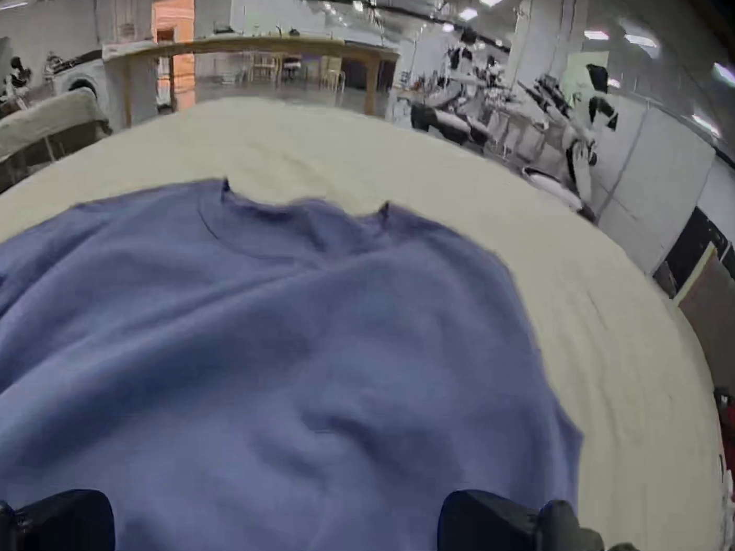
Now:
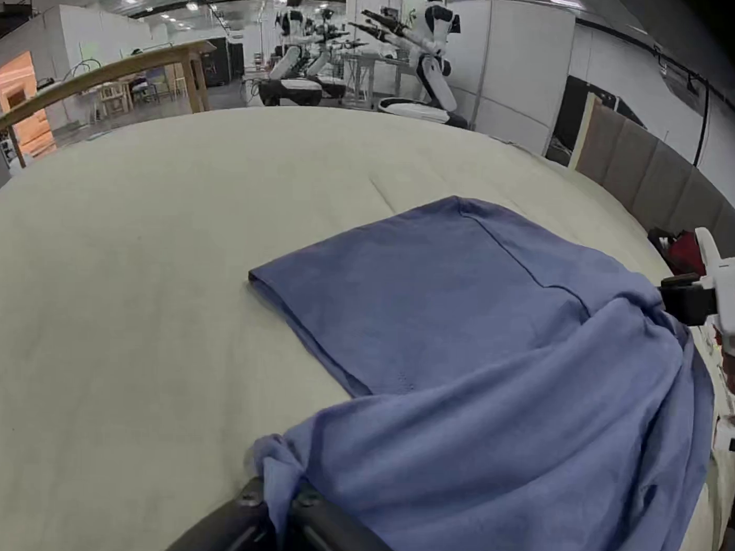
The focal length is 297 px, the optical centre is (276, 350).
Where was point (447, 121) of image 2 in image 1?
[580, 210]
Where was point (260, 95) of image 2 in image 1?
[411, 117]
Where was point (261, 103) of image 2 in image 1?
[410, 124]
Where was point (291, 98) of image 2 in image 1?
[441, 130]
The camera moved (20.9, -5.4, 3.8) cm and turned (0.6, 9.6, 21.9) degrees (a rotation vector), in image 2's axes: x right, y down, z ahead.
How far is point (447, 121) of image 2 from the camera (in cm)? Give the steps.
Same point in image 1: (580, 210)
Lens distortion: too large to triangulate
Depth ~ 156.0 cm
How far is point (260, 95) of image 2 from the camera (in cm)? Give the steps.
Same point in image 1: (411, 117)
Lens distortion: too large to triangulate
Depth ~ 253.1 cm
